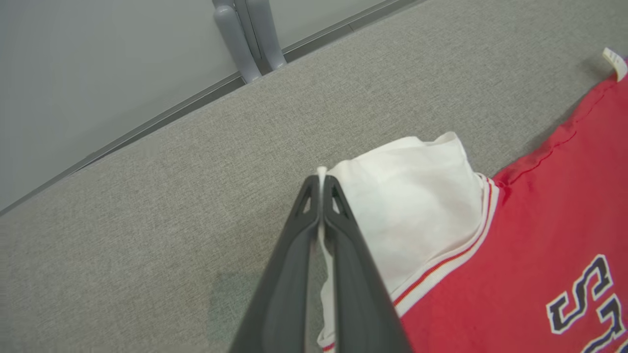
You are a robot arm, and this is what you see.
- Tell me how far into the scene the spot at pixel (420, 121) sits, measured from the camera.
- 206 millimeters
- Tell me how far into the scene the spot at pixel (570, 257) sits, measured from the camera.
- 169 millimeters
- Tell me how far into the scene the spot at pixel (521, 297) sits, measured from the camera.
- 162 millimeters
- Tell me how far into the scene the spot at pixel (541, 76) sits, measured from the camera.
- 221 millimeters
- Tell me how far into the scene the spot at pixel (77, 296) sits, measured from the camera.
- 170 millimeters
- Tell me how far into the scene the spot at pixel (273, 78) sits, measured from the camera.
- 239 millimeters
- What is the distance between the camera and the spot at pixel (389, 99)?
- 216 millimeters
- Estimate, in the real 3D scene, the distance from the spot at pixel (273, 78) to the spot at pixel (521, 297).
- 272 millimeters
